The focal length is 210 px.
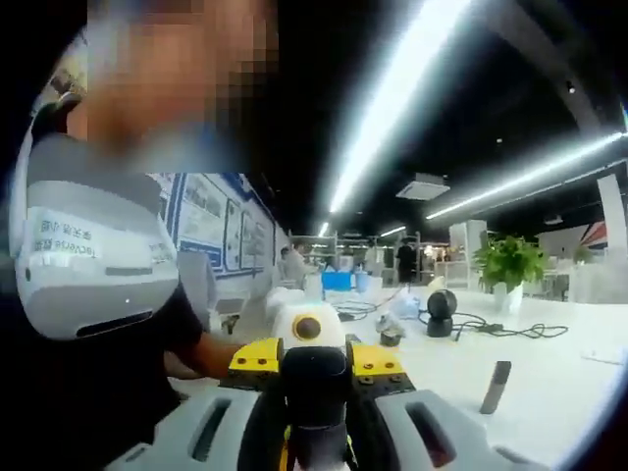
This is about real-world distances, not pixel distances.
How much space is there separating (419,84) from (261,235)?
160.28 inches

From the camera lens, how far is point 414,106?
188.0cm

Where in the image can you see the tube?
(497,386)

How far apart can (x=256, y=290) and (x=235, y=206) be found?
6.324 ft

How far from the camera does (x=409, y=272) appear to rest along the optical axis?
4.682m

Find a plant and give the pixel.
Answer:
[511,265]

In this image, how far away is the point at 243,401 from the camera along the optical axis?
1.89 inches

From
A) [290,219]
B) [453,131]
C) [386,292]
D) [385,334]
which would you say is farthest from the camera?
[290,219]

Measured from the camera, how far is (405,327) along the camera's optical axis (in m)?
0.626

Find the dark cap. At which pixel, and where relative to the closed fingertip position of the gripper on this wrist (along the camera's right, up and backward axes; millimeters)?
(314, 381), offset (-15, -11, 46)

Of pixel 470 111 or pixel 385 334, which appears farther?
pixel 470 111

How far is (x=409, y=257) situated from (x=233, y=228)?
3.994 meters

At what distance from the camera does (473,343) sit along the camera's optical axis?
390 millimetres

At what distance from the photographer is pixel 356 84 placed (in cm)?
168.6

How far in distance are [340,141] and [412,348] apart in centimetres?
284.7

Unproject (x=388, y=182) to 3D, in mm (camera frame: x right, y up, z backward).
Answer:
(1302, 1173, -3908)

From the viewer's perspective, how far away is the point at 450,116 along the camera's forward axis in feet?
6.118

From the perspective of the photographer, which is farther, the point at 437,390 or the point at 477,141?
the point at 477,141

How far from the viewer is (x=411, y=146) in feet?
8.799

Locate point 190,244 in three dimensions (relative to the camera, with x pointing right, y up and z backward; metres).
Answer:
(-1.295, -0.044, -1.728)
